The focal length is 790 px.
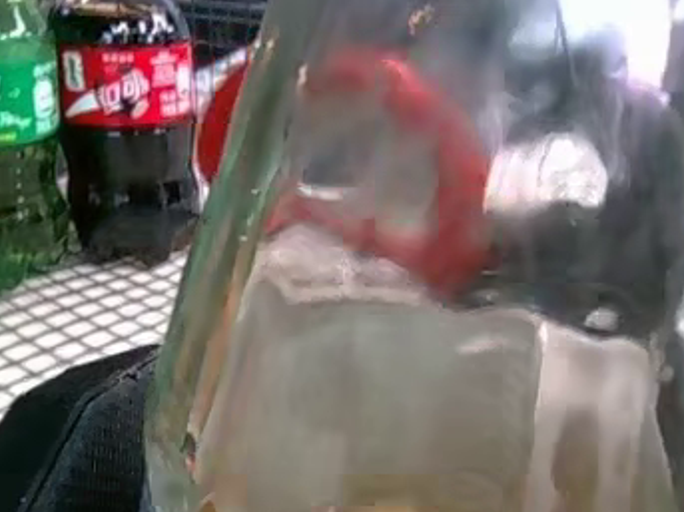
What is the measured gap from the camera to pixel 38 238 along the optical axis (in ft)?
1.177

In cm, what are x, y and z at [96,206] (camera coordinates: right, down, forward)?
(-11.4, -2.3, 37.5)

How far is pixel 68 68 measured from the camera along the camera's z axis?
0.348 meters

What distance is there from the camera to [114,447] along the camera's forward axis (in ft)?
0.244

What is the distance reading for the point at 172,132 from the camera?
1.230 feet

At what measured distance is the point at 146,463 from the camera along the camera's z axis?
0.071m

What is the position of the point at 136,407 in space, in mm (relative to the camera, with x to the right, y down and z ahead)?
(-20, 15, 79)

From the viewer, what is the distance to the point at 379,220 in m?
0.069

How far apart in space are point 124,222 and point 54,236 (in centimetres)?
3.2

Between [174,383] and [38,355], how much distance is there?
25.8 cm

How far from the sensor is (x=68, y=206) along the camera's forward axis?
0.376 m

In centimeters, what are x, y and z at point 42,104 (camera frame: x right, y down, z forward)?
(-12.3, -6.2, 33.4)

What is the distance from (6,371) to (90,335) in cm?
3.6

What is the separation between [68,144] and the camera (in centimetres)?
36.2

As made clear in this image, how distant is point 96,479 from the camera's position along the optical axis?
71mm
